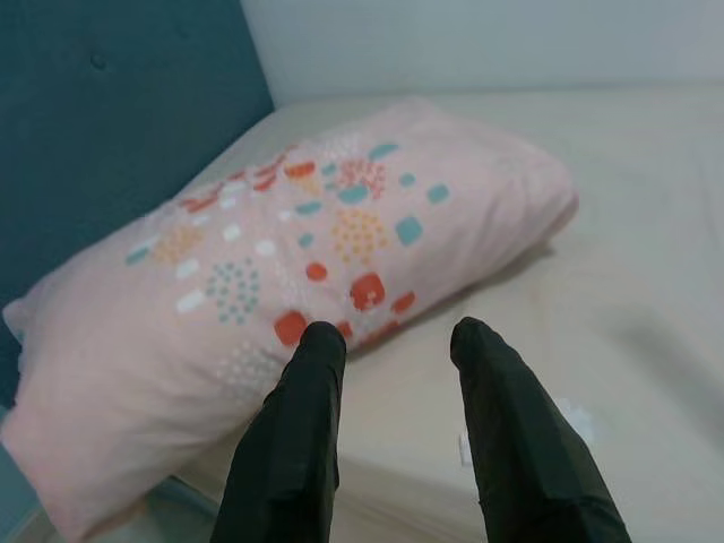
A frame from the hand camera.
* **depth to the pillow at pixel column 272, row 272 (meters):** 0.414
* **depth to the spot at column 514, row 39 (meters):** 0.876
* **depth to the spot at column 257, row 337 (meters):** 0.398
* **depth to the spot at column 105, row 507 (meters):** 0.376
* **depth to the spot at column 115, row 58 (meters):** 0.767
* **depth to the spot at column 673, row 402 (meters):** 0.376
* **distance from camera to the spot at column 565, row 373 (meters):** 0.419
